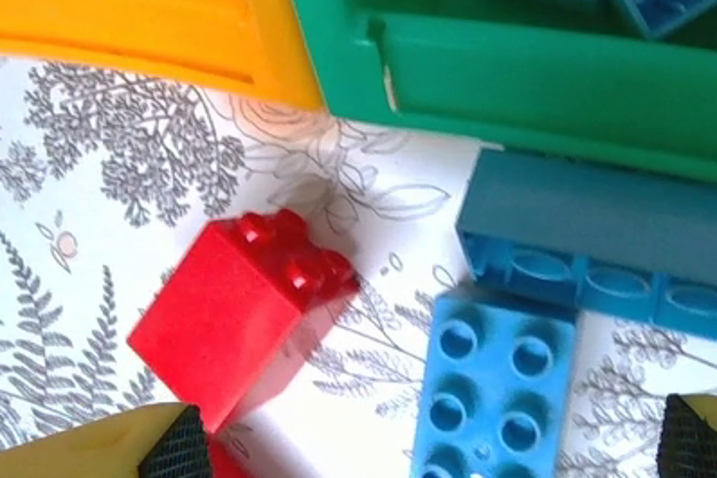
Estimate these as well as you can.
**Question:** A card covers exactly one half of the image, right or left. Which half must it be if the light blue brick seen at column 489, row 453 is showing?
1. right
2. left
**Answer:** 2

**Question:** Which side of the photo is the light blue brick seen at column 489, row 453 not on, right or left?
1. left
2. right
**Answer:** 1

